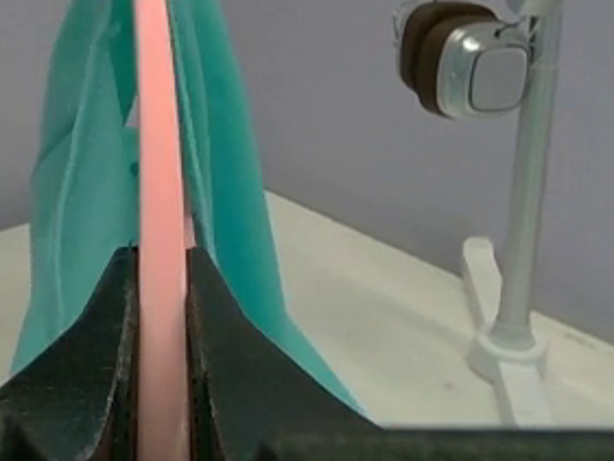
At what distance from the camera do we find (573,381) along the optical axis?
0.743 metres

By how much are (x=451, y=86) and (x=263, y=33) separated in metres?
0.490

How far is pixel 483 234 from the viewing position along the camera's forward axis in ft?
2.981

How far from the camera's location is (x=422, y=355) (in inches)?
29.77

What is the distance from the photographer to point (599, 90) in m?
0.782

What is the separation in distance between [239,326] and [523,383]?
61.6 centimetres

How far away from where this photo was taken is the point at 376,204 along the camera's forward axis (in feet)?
3.252

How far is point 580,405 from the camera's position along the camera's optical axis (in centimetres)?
71.2

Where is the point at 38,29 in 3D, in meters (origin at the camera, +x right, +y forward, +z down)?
(-0.295, 0.904, -0.221)

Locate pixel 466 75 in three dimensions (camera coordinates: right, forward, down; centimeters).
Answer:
(10.6, 59.5, -10.6)

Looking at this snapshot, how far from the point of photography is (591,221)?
824mm

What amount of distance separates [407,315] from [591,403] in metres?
0.170

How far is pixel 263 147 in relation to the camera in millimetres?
1099

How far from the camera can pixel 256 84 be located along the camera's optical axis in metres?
1.080

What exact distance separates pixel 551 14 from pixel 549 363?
0.310 m

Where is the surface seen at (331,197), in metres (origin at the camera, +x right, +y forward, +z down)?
(0.026, 1.037, -0.040)
